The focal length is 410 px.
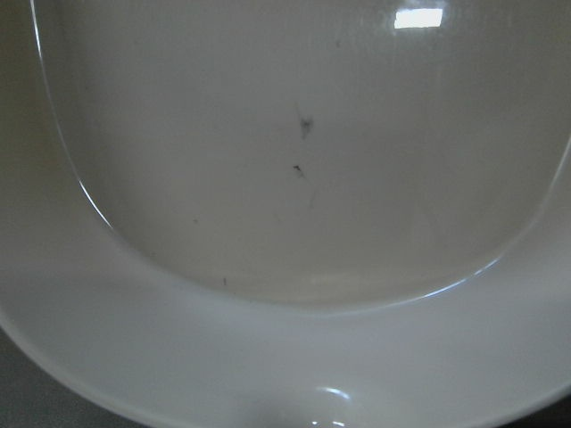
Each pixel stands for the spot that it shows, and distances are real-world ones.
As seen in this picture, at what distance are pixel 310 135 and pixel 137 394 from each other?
0.10 metres

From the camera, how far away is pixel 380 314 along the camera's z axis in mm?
147

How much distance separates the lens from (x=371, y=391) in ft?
0.40

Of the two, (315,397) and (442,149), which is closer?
(315,397)

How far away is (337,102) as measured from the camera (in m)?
0.14

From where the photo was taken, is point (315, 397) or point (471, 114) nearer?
point (315, 397)

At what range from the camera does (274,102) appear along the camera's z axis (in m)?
0.14

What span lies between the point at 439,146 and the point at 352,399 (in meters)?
0.09

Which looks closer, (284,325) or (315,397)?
(315,397)

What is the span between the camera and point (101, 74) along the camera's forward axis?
13.6 cm

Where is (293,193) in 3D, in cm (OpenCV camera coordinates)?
(0.2, -0.8, 14.3)

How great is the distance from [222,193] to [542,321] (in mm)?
110

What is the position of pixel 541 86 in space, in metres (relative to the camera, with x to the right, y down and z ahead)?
(0.087, -0.044, 0.141)

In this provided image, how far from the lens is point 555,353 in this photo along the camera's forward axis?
0.382ft

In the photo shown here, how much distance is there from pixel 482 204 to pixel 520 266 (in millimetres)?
25

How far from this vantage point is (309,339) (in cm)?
14.0

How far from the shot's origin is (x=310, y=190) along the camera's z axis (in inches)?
5.63

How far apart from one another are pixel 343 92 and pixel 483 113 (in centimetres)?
5.1

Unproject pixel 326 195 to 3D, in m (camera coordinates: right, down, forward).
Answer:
(0.014, -0.007, 0.143)

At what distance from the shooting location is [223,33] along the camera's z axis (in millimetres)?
134

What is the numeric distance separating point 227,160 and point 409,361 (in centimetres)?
8.7
